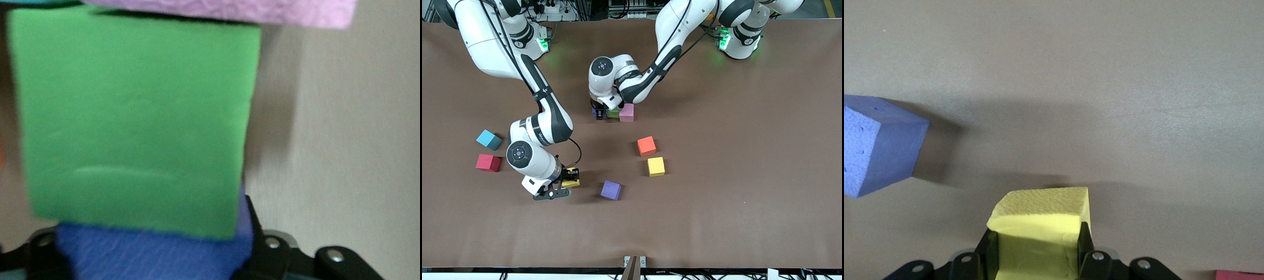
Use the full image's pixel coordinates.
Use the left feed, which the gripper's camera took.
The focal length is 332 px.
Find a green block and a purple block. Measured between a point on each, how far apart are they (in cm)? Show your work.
Green block: at (132, 116), depth ≈ 8.1 cm
Purple block: at (154, 262), depth ≈ 9.1 cm
Offset across the image ≈ 4.1 cm
Depth offset = 9.1 - 8.1 = 1.0 cm
Total distance = √(offset across the image² + depth offset²) = √(4.1² + 1.0²) = 4.2 cm
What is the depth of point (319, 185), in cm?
15.1
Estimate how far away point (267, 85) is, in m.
0.14
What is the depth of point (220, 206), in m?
0.09
